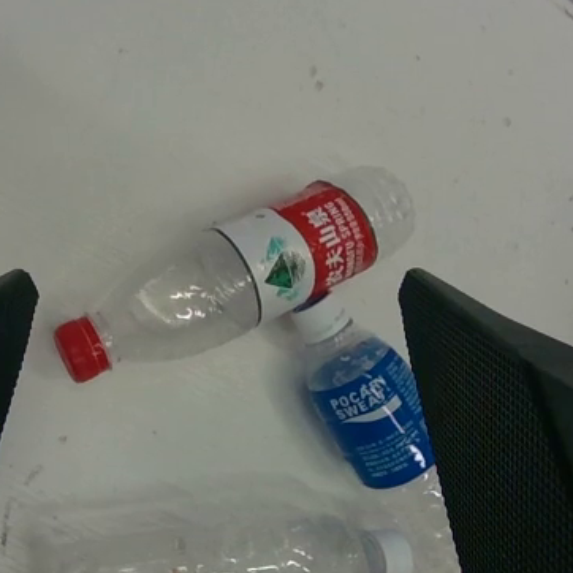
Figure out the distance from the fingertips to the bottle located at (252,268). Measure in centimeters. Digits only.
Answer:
18.3
